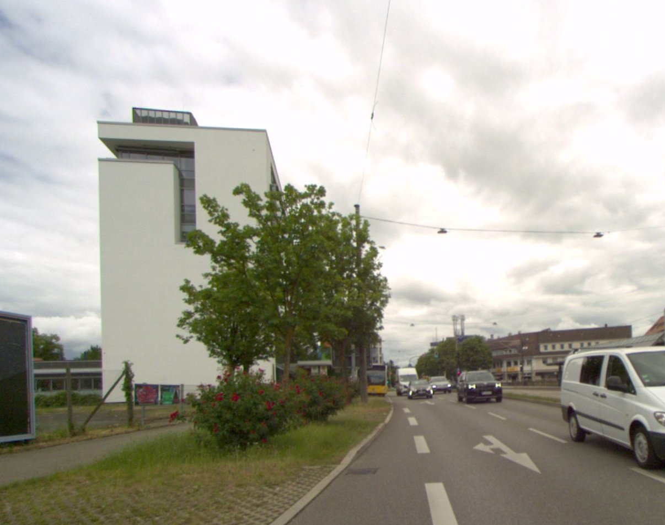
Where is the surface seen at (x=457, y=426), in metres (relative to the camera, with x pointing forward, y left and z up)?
(14.53, -3.83, -4.96)

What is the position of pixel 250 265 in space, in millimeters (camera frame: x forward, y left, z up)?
(12149, 1668, -152)

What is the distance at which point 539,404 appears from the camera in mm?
20818

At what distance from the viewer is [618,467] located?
6.89 metres

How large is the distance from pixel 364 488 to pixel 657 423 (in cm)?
454

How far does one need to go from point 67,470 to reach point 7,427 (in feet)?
9.39

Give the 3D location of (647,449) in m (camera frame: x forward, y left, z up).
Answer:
(6.26, -4.63, -2.65)

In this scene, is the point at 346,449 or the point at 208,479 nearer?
the point at 208,479

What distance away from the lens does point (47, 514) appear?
6.76 m

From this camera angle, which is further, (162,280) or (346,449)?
(162,280)

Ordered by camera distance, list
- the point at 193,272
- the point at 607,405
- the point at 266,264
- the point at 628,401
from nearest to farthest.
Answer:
the point at 628,401 < the point at 607,405 < the point at 266,264 < the point at 193,272

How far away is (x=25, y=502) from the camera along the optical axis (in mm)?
7617

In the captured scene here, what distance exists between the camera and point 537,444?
32.9ft

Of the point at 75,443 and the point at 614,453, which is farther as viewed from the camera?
the point at 75,443

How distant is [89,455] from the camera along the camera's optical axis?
12.0 meters

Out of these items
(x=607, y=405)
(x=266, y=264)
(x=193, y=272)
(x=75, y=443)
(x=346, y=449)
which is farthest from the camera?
(x=193, y=272)

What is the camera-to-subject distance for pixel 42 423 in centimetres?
1319

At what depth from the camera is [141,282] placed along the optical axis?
48232 mm

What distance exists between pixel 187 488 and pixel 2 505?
2243 mm

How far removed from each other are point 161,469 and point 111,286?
41.9 m

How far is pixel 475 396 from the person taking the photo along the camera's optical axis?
2464 centimetres

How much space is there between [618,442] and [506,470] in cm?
192

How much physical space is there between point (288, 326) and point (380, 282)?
42.7 ft
